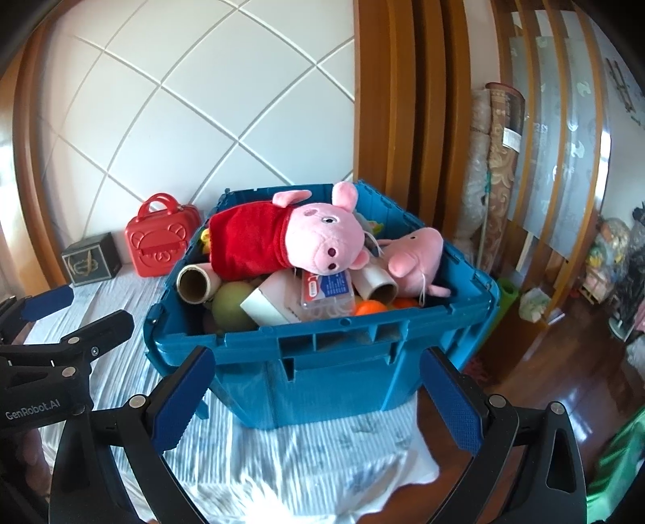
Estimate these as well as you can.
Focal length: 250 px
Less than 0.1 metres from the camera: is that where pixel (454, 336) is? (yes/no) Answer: No.
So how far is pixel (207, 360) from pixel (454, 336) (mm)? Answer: The distance is about 289 millimetres.
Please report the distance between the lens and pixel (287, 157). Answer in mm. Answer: Around 860 millimetres.
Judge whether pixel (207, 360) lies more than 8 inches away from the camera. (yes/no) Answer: No.
